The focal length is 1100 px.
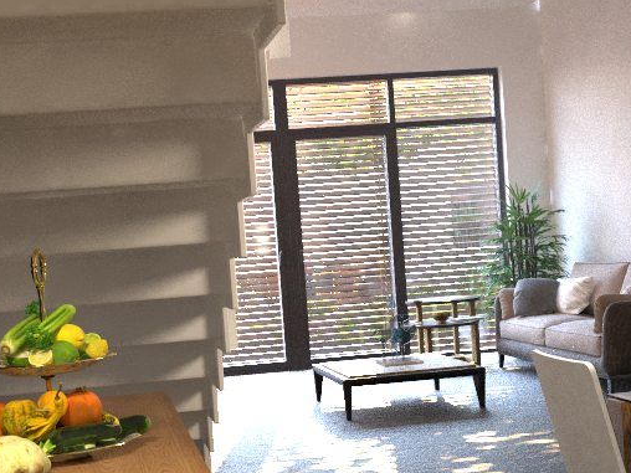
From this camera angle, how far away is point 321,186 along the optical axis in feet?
36.8

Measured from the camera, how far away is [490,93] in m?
11.6

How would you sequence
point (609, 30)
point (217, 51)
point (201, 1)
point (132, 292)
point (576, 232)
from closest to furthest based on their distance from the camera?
point (201, 1) → point (217, 51) → point (132, 292) → point (609, 30) → point (576, 232)

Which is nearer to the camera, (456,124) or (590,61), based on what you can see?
(590,61)

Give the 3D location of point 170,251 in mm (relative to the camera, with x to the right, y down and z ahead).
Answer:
(-475, 49, 3591)

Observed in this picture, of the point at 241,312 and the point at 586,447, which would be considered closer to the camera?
the point at 586,447

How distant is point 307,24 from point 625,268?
395 centimetres

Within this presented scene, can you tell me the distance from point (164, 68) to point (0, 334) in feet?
4.83

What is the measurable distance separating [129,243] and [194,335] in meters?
0.71

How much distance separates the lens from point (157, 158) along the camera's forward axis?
118 inches

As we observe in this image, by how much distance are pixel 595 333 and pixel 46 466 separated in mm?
6841

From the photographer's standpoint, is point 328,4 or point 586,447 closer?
point 586,447

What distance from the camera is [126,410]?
9.13ft

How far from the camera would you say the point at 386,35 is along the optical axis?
11208mm

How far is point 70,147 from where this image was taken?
2958mm

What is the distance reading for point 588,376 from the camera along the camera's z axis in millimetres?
2892

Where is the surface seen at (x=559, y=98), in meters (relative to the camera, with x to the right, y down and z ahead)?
(2.40, -1.35, 11.19)

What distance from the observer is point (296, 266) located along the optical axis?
11.1 m

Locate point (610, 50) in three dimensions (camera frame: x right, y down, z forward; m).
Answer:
(2.61, -1.64, 10.10)

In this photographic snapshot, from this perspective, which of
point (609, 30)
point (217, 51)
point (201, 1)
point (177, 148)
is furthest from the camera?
point (609, 30)

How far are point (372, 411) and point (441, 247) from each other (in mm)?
3679

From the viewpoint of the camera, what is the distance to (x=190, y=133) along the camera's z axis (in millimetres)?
3025

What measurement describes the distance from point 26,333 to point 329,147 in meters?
9.22
